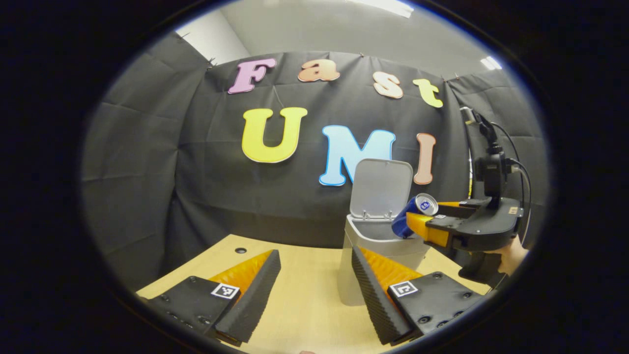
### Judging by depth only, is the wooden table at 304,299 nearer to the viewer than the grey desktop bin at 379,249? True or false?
false

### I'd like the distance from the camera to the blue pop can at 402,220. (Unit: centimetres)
29.8

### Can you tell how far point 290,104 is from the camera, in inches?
30.2

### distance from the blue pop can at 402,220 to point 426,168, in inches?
26.7

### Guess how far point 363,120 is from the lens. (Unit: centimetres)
75.3

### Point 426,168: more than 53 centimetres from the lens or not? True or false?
true

